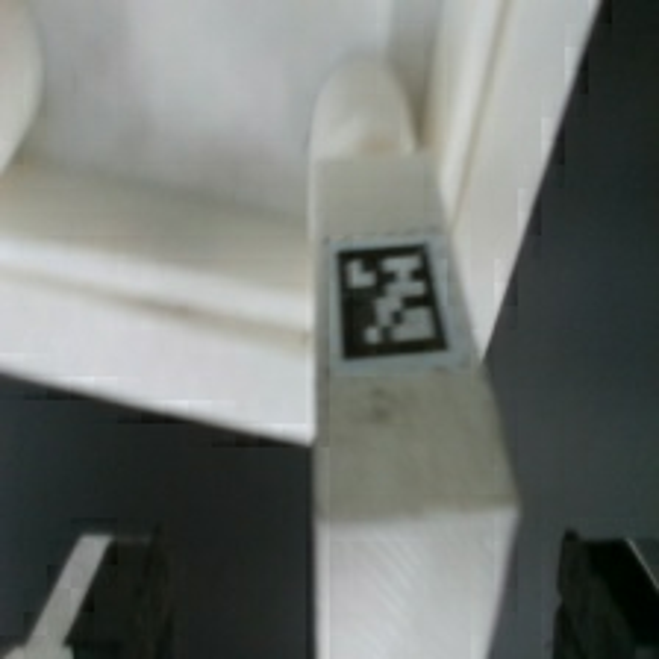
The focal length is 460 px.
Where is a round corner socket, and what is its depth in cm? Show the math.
Position in the image: (363, 107)
Opposite edges: (316, 111), (407, 105)
Span in pixels = √((407 - 316)² + (111 - 105)²) = 91 px
Real span ≈ 2.8 cm
Depth = focal length · real span / span in pixels = 460 · 2.8 / 91 = 14.2 cm
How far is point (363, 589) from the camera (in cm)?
7.6
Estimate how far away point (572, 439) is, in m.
0.213
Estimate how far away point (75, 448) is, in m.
0.198
